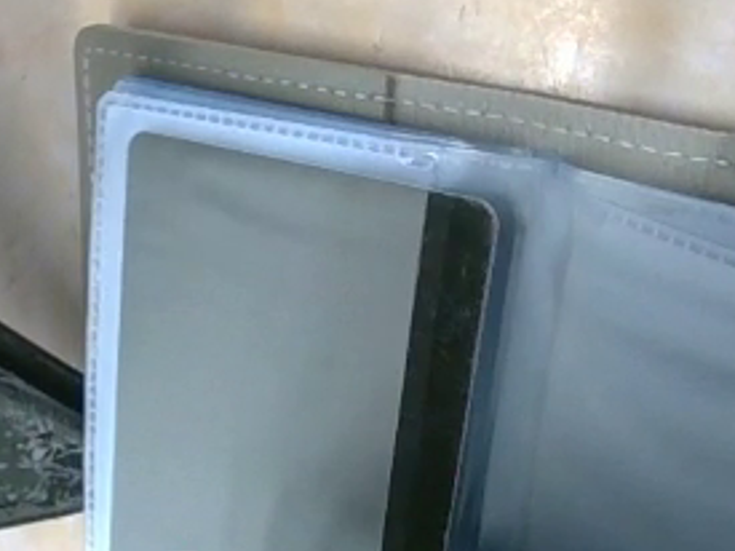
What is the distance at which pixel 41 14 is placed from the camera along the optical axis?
0.197 meters

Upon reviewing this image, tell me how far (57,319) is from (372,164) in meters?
0.088

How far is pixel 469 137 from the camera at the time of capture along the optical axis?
0.144 m

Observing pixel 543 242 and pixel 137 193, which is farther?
pixel 137 193

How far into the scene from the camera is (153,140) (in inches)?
6.21

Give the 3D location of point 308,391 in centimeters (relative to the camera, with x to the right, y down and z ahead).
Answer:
(-0.8, 1.5, 14.9)

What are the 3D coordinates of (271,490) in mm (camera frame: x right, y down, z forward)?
(-13, 29, 154)

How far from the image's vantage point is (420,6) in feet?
0.489

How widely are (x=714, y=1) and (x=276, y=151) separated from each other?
54 millimetres

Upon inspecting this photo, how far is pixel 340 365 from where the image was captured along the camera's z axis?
0.146 meters

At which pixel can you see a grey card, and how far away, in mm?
(276,413), 152 mm

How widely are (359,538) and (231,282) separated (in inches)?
1.48

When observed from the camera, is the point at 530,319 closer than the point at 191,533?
Yes

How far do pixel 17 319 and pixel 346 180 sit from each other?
9.6 cm

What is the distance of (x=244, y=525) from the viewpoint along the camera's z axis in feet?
0.517

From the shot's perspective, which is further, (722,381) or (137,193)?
(137,193)

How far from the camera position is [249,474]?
156 millimetres

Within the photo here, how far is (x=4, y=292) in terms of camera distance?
21.5 centimetres
